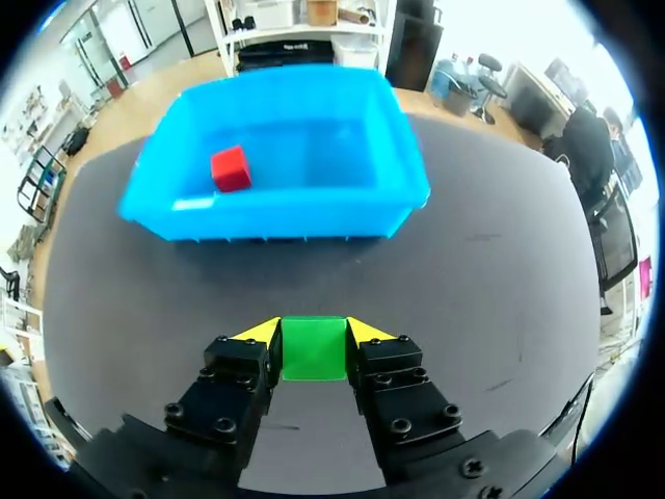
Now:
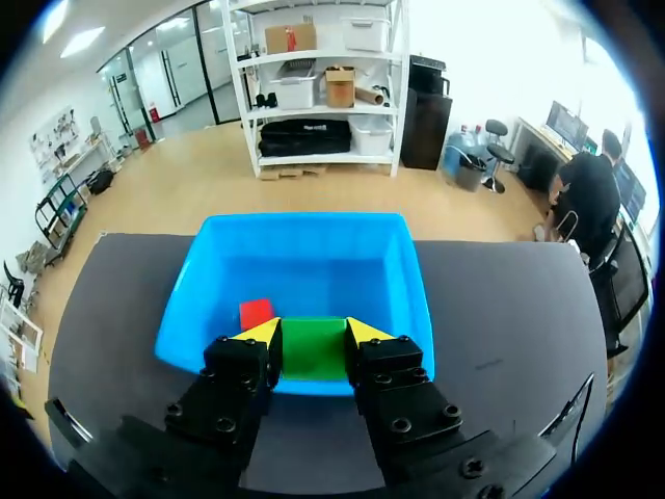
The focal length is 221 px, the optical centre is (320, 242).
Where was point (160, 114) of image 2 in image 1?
[131, 61]
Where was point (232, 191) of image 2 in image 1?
hidden
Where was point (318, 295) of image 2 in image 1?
[295, 152]
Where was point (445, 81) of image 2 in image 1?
[437, 10]
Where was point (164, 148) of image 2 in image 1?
[138, 90]
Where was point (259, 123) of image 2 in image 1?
[236, 48]
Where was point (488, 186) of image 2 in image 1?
[478, 115]
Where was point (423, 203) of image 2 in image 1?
hidden
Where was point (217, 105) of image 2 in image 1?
[191, 39]
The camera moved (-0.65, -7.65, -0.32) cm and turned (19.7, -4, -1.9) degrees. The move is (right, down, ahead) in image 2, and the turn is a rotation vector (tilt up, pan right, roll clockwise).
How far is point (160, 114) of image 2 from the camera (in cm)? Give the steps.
In image 1: (131, 61)
Lens distortion: too large to triangulate
Depth by eye ≈ 253.8 cm
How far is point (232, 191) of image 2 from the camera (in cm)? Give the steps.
In image 1: hidden, so can't triangulate
Depth by eye ≈ 162.8 cm
